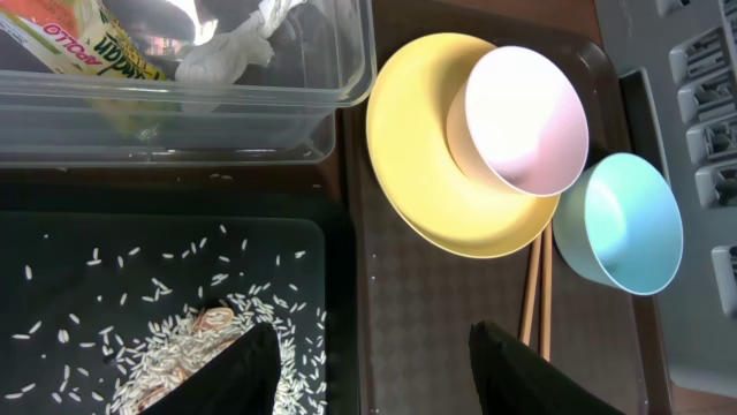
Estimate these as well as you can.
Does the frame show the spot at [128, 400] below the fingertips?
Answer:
Yep
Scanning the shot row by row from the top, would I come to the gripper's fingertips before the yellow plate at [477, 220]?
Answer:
Nope
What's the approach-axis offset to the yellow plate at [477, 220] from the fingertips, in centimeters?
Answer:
About 20.4 centimeters
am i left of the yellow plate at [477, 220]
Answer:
Yep
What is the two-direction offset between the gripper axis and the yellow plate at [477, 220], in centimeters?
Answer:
Right by 8.8 centimeters, then down by 7.4 centimeters
